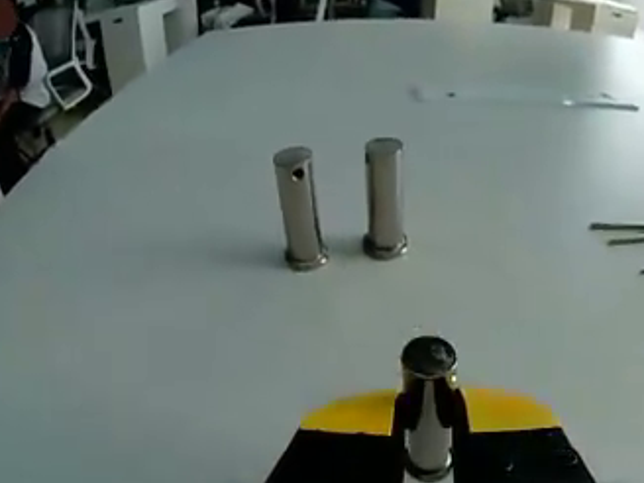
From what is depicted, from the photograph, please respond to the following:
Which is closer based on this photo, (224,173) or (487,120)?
(224,173)

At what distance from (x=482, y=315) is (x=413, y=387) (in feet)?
0.350

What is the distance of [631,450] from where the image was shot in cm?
11.9

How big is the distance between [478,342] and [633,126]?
36.5cm

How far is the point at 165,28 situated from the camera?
10.491 feet

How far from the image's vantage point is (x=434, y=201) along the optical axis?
27.3cm

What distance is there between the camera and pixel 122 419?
0.165 m

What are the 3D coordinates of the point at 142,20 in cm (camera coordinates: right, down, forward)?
(-150.9, -163.5, 272.5)

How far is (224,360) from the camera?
18.9cm

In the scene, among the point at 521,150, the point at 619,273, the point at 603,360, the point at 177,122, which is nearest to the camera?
the point at 603,360

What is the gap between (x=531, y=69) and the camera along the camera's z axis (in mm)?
524

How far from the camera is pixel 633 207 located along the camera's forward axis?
0.793 feet

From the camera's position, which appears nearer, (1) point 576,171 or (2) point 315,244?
(2) point 315,244

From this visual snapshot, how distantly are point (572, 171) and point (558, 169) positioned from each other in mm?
12

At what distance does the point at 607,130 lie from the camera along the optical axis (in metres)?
0.346

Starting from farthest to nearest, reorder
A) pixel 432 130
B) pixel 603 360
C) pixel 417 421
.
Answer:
pixel 432 130, pixel 603 360, pixel 417 421

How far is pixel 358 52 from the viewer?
2.055 feet

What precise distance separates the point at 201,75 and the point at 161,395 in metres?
0.535

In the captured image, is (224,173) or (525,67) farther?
(525,67)

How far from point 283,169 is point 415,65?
429 mm

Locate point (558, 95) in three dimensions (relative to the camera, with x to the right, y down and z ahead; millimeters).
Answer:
(288, -183, 435)

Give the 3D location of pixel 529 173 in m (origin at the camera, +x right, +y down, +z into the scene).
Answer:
(0.159, -0.052, 0.291)

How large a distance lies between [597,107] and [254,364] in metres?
0.471
